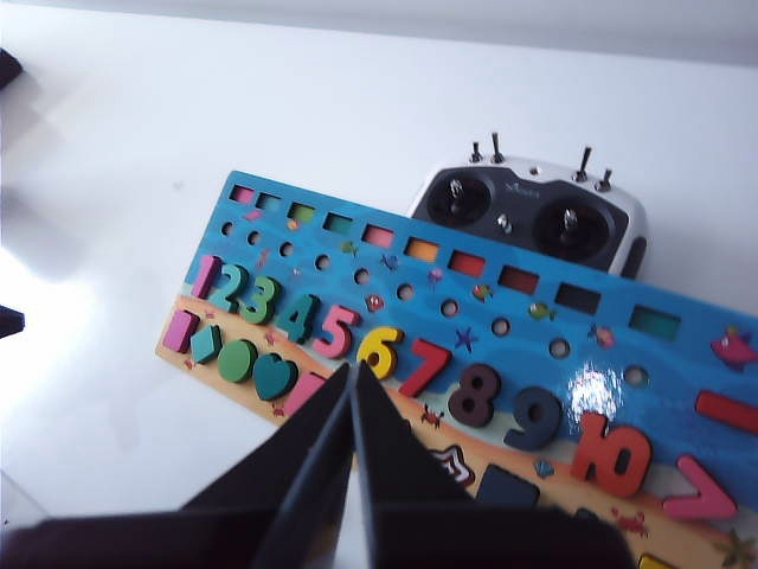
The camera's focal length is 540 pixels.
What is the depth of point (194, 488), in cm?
41.2
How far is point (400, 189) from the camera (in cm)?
52.0
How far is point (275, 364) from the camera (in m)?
0.41
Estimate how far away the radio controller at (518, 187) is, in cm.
40.2
